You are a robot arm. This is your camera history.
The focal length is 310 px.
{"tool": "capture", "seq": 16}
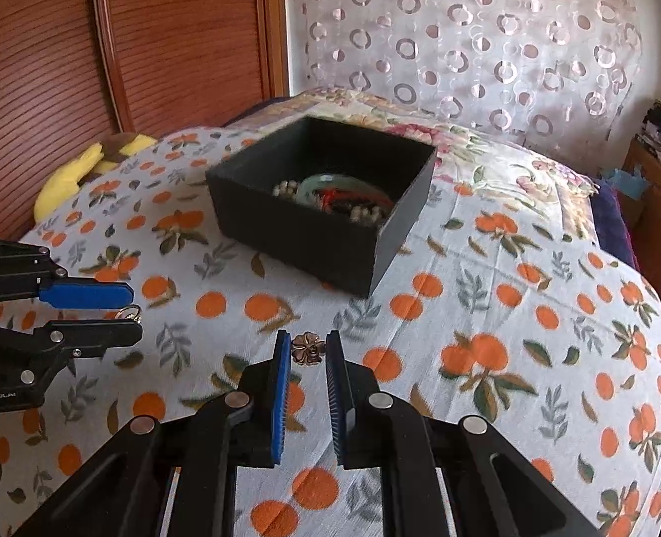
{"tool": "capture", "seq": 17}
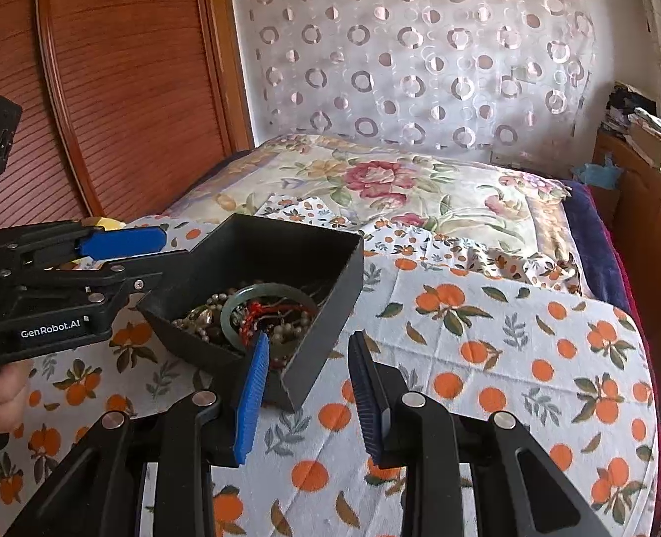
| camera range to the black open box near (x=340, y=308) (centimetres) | 21.1 |
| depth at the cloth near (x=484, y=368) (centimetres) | 19.6 |
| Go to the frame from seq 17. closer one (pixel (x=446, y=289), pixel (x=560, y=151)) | pixel (x=446, y=289) |
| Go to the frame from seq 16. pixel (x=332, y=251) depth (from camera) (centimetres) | 17.2 |
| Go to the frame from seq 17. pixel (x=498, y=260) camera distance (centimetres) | 67.5 |
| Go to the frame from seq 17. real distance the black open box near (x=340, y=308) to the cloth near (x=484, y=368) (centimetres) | 11.7 |
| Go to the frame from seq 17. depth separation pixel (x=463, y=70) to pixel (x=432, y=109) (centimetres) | 24.2 |
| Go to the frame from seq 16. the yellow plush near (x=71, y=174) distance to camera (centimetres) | 40.2 |
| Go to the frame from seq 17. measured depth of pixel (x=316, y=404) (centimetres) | 18.8 |
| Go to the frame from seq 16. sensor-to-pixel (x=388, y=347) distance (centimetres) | 16.6 |
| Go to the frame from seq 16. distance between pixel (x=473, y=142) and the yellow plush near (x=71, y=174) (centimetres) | 124.9 |
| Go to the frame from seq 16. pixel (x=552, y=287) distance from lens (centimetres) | 19.6 |
